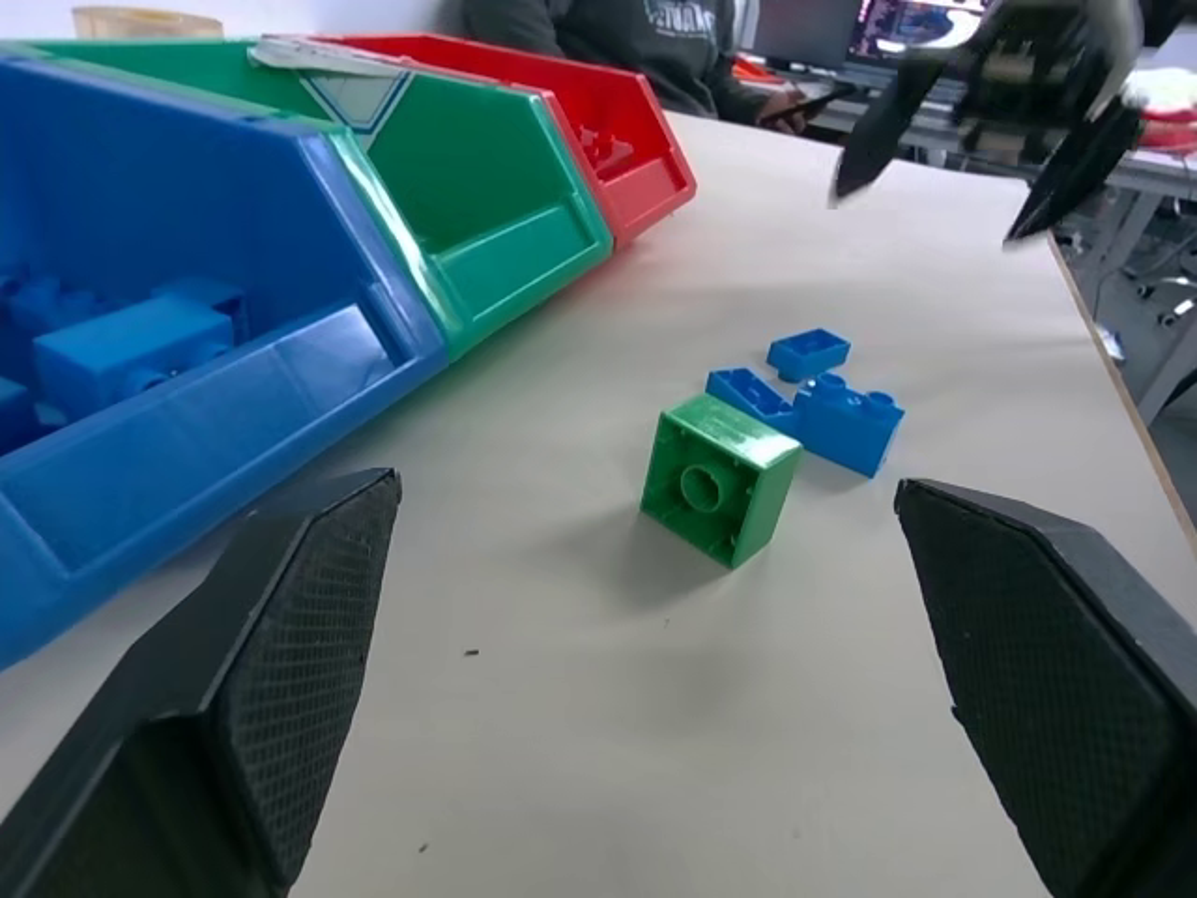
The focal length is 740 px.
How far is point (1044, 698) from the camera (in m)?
0.070
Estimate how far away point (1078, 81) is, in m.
0.279
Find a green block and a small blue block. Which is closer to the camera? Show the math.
Green block: pixel (721, 468), depth ≈ 17.1 cm
Small blue block: pixel (808, 354), depth ≈ 26.2 cm
Compare the depths: 17.1 < 26.2
Closer: green block
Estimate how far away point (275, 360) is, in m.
0.149
